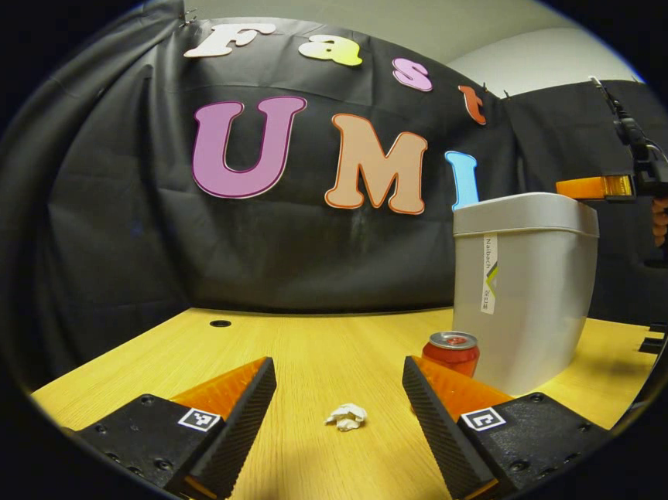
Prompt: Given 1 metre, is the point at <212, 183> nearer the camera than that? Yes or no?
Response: yes

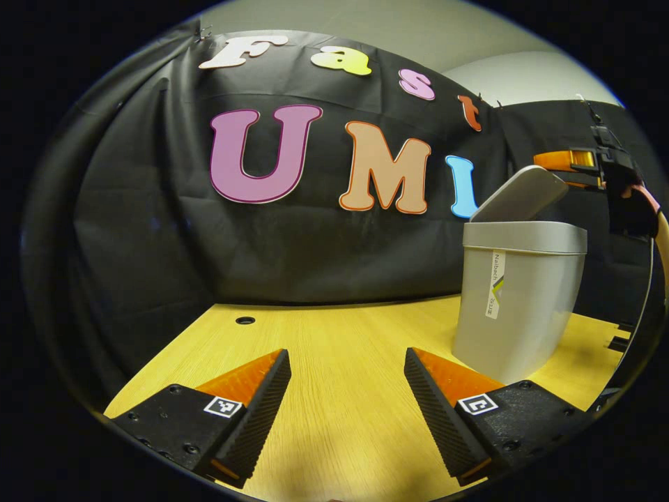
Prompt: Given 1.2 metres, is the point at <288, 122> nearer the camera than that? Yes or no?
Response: yes

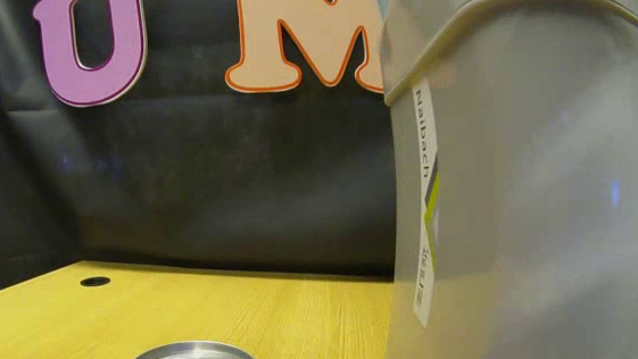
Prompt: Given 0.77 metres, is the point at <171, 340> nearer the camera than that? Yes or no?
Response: yes

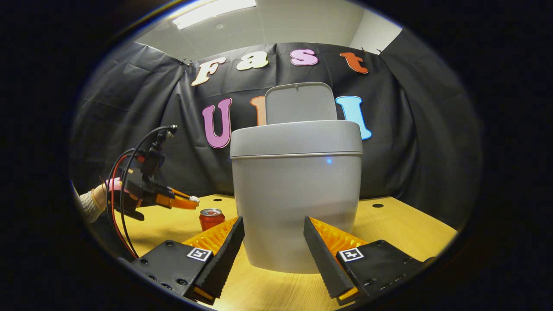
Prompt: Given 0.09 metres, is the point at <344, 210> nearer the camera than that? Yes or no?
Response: no

